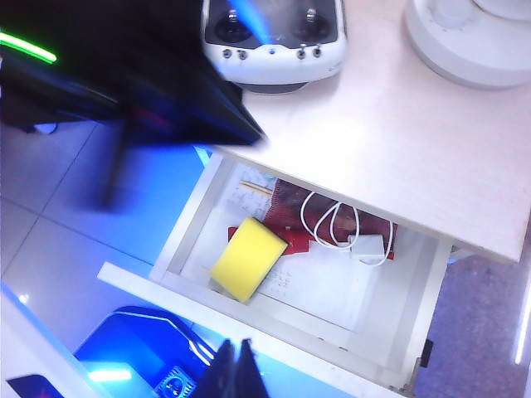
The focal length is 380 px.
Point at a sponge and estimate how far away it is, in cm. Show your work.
Position in the image: (247, 259)
Opposite edges: (226, 245), (266, 274)
Apparent size = √((266 - 226)² + (274 - 245)²) = 49 px
Real size ≈ 7.0 cm
Distance = focal length · real size / apparent size = 380 · 7.0 / 49 = 54.3 cm
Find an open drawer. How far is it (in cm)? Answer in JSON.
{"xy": [419, 286], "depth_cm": 51.9}
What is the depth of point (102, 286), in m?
1.139
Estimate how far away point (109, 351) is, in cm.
97.0
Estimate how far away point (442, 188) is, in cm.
42.9
